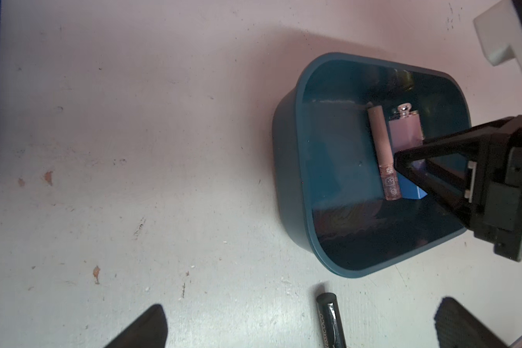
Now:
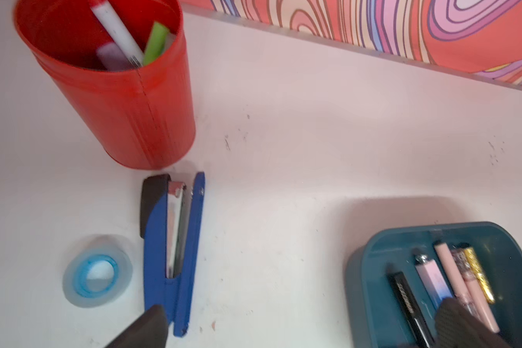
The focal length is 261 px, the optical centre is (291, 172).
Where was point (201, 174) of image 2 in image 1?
out of view
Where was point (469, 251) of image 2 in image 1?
[413, 114]
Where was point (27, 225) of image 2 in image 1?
out of view
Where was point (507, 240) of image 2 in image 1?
[457, 98]
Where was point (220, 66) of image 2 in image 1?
out of view
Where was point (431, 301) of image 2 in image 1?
[368, 165]
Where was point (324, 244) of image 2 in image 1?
[246, 81]
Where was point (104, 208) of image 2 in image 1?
out of view
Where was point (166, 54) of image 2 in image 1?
out of view
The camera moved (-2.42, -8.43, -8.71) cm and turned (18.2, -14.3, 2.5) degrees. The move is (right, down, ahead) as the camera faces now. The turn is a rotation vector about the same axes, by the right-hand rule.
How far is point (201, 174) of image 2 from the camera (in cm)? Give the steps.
Match in image 1: out of view, so can't triangulate
Depth by eye ~ 28.7 cm
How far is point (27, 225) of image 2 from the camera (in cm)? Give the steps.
Match in image 1: out of view, so can't triangulate
Depth by eye ~ 25.4 cm
